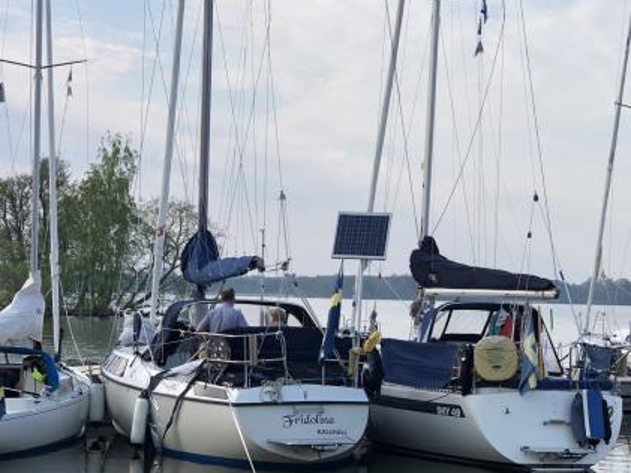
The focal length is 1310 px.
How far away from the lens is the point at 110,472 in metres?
20.2

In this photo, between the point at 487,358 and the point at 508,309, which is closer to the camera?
the point at 487,358

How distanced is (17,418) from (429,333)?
290 inches

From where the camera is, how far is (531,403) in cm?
1987

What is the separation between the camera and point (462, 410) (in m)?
20.2

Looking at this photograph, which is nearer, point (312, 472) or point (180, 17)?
point (312, 472)

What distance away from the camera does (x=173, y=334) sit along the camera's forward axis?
23.5 metres

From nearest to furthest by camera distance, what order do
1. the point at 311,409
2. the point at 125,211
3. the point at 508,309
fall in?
the point at 311,409, the point at 508,309, the point at 125,211

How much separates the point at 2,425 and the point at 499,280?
822 cm

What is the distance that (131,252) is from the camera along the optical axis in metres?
67.5

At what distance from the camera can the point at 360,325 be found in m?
25.4

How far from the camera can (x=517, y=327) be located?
72.2 ft

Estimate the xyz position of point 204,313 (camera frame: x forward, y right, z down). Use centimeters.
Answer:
(2389, -201, 140)

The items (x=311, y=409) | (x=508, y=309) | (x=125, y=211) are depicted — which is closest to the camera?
(x=311, y=409)

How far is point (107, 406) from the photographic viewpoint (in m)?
24.4

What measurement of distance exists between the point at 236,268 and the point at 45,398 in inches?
155

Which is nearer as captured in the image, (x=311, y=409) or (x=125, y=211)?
(x=311, y=409)

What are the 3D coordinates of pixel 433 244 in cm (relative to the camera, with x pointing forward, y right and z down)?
(2445, 222, 16)

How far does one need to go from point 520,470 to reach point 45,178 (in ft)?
143

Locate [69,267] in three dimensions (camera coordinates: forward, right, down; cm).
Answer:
(6534, -1210, 151)

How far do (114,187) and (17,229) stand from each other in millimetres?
5844

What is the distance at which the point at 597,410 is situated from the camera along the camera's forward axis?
1983 centimetres

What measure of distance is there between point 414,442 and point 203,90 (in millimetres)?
8465
